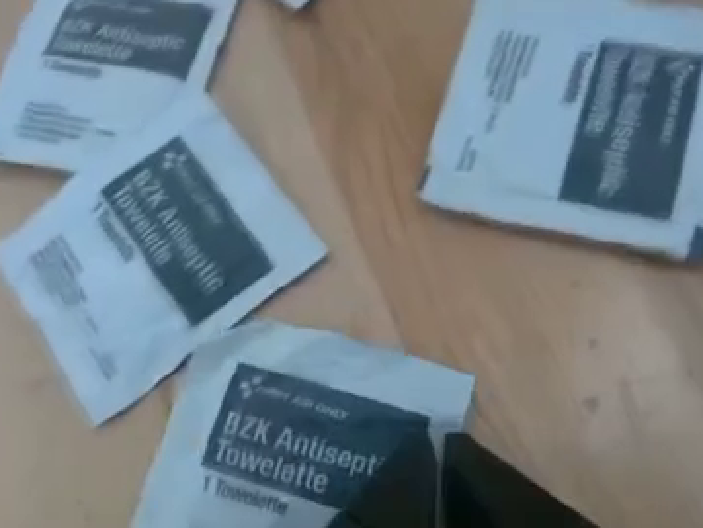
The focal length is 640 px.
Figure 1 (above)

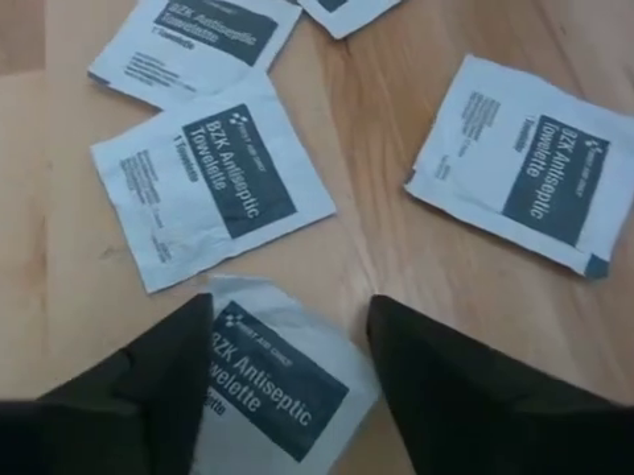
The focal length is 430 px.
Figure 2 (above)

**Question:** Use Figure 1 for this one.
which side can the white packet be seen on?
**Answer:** left

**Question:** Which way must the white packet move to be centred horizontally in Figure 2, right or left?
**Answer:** left

